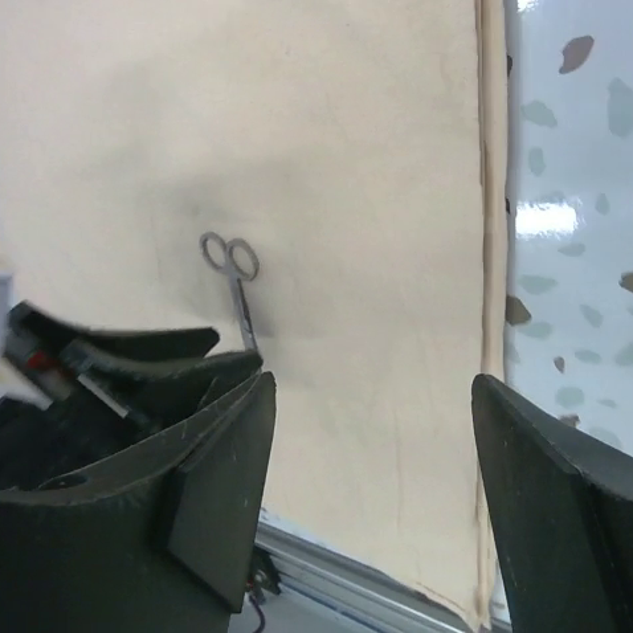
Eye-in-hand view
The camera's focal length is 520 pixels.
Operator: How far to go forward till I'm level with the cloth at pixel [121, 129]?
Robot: 23 cm
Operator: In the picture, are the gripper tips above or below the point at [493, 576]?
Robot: above
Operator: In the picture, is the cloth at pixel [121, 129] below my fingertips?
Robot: no
